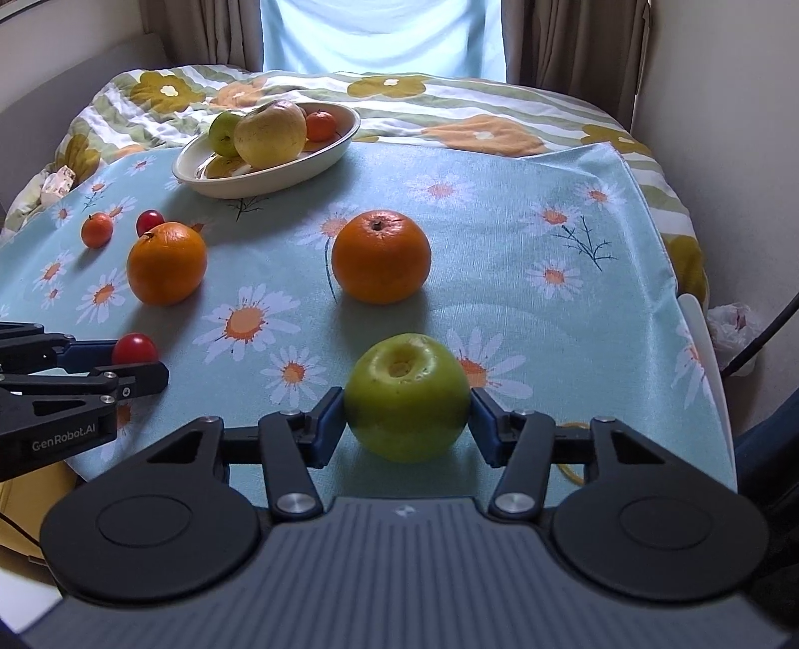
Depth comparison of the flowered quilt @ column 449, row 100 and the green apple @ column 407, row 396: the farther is the flowered quilt.
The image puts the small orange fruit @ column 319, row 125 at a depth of 36 cm.
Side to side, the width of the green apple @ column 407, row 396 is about 4 cm.
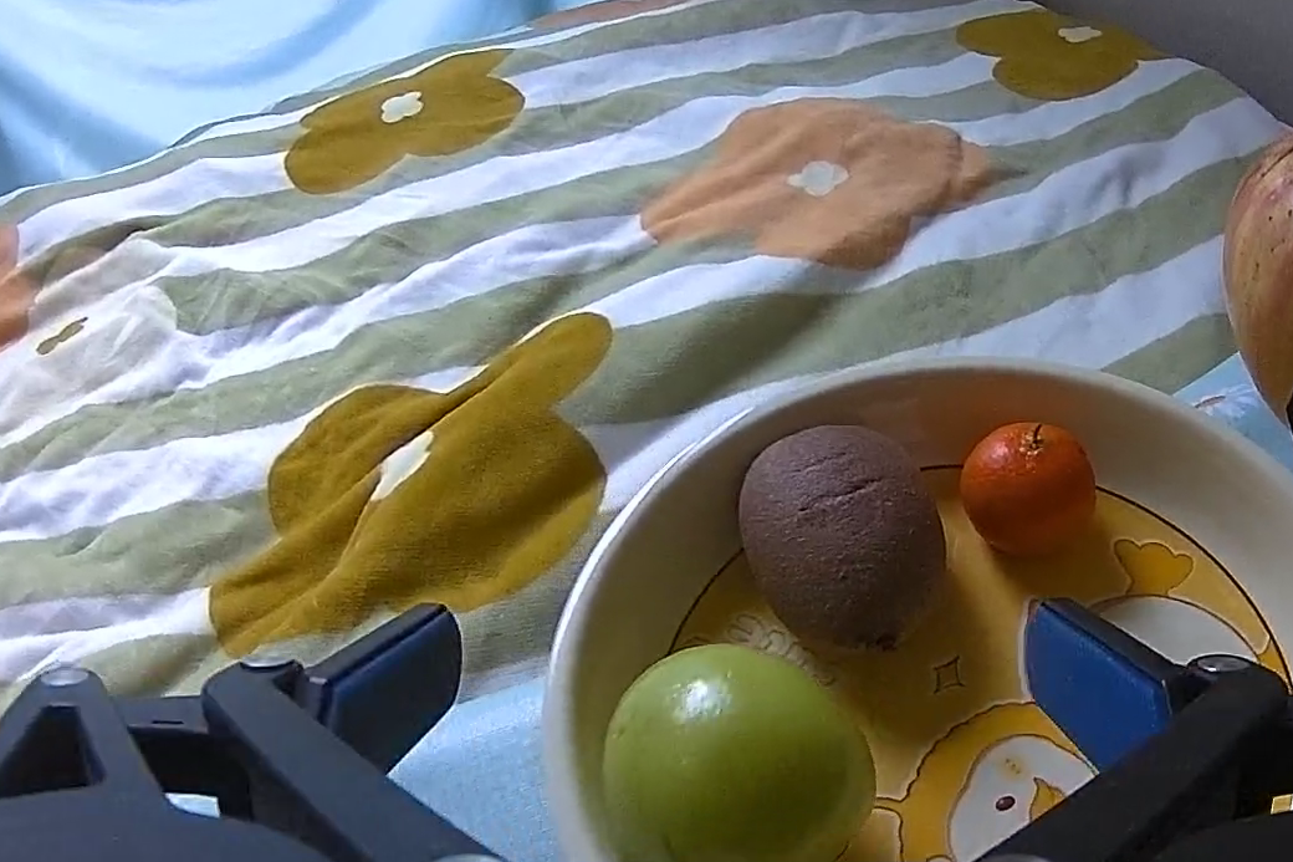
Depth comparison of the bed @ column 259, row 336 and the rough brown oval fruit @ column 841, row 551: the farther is the bed.
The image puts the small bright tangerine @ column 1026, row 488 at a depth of 23 cm.
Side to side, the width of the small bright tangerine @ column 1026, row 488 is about 4 cm.
